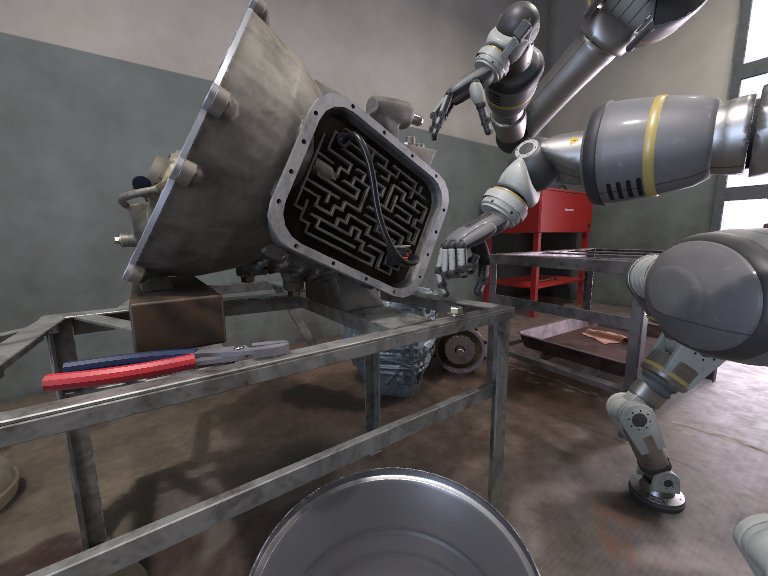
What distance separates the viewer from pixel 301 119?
0.410m

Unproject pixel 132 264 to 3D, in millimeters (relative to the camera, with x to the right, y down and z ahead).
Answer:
(-287, -27, 382)

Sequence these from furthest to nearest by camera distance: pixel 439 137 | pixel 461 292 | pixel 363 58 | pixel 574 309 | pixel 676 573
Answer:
pixel 461 292 → pixel 439 137 → pixel 363 58 → pixel 574 309 → pixel 676 573

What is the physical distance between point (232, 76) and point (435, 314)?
100.0cm

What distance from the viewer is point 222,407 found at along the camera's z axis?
114.9 cm

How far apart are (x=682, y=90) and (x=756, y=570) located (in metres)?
2.860

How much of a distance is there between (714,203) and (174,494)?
120.80 inches

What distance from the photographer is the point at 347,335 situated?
1.187m

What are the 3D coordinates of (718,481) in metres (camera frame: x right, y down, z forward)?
(0.779, 0.451, 0.780)

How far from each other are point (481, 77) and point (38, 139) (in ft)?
4.956

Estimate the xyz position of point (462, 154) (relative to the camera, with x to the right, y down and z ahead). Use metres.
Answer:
(0.566, -0.962, 2.414)

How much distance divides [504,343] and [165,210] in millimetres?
527

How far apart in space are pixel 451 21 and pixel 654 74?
1.460 m

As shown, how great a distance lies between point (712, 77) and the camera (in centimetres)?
209.5

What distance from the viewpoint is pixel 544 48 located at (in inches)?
111.63

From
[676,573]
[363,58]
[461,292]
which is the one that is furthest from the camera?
[461,292]

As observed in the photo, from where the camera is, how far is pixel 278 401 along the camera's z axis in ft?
3.891

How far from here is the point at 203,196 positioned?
1.168 feet

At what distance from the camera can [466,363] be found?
1.384 meters

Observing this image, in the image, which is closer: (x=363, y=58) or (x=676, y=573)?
(x=676, y=573)

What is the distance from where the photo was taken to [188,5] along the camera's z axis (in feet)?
4.533

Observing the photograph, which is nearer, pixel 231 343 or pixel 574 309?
pixel 574 309

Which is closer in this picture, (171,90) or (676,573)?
(676,573)
